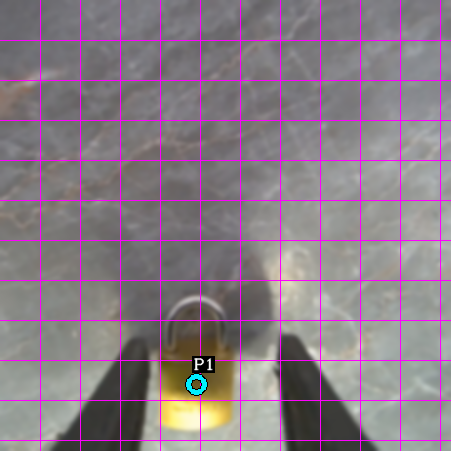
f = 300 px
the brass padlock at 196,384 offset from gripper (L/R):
0.3 cm left
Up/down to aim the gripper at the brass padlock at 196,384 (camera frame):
down
